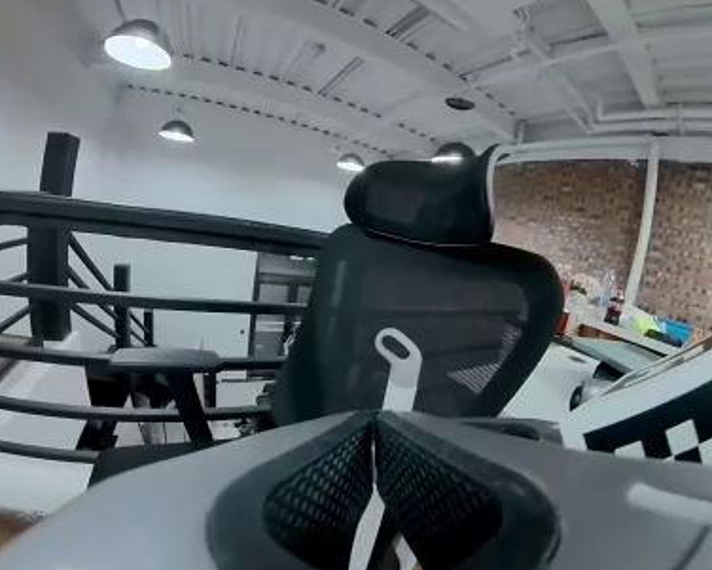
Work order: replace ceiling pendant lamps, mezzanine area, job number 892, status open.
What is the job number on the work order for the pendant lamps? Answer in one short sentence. The job number is 892.
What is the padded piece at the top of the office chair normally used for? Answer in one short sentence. It is used to support a seated person's head and neck.
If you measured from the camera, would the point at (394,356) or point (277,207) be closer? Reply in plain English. For the point at (394,356) versus point (277,207), closer to the camera is the point at (394,356).
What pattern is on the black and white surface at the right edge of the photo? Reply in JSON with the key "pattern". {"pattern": "checkered"}
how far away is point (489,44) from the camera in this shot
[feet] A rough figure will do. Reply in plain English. The estimated depth of point (489,44) from the camera is 7 ft.
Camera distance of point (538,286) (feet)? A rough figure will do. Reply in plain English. The camera depth at point (538,286) is 1 ft.
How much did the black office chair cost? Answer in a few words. Can't tell from the photo.
